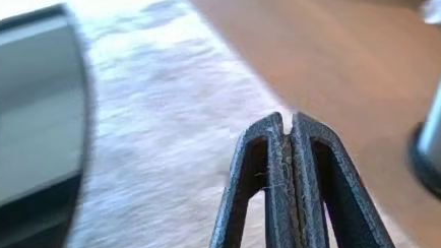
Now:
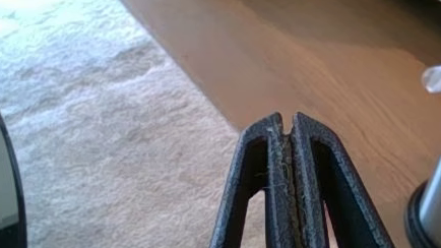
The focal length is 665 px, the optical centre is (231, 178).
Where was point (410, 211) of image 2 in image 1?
[410, 144]
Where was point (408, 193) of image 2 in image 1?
[410, 128]
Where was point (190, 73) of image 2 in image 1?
[211, 24]
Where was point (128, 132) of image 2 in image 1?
[156, 72]
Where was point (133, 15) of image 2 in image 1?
out of view
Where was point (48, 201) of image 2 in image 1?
hidden
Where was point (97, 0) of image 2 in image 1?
out of view
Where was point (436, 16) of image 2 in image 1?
out of view
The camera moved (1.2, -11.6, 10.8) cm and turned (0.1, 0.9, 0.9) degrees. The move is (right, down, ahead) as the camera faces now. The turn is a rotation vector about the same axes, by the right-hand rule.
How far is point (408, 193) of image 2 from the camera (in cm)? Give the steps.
Match in image 1: (410, 128)
Lens distortion: small
Without the rotation = (410, 128) rotated by (-0.1, -0.9, -0.9) degrees = (398, 127)
Parallax in y = 127 - 193 = -66 px
Pixels from centre = 127 - 178 = -51 px
Depth = (focal length × move down - pixels from centre × move ahead) / parallax = (665 × (-11.6) - (-51) × 10.8) / (-66) = (-7714 - (-550.8)) / (-66) = -7163.2 / (-66) = 108.5 cm
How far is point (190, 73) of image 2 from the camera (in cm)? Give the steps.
Match in image 1: (211, 24)
Lens distortion: small
Without the rotation = (211, 24) rotated by (-0.1, -0.9, -0.9) degrees = (198, 26)
Parallax in y = 26 - 73 = -47 px
Pixels from centre = 26 - 178 = -152 px
Depth = (focal length × move down - pixels from centre × move ahead) / parallax = (665 × (-11.6) - (-152) × 10.8) / (-47) = (-7714 - (-1641.6)) / (-47) = -6072.4 / (-47) = 129.2 cm
